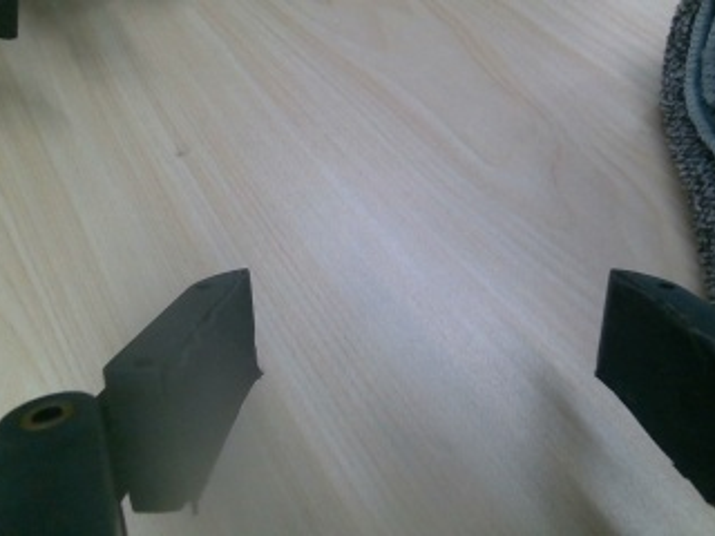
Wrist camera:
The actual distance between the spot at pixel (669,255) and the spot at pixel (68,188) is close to 20 cm.
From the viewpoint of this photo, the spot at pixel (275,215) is 16 cm away.
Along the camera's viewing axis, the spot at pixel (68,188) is 18 cm out.
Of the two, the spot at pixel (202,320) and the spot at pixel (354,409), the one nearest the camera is the spot at pixel (202,320).
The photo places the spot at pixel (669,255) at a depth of 14 cm.
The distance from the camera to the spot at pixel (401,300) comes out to 14 cm.
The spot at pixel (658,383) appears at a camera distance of 8 cm.
